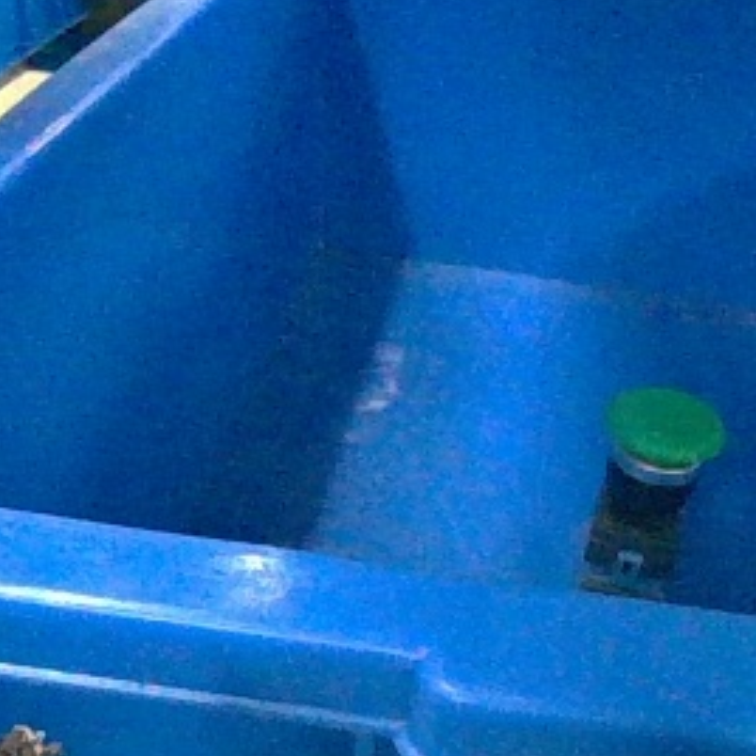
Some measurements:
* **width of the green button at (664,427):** 4 cm
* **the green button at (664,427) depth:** 36 cm
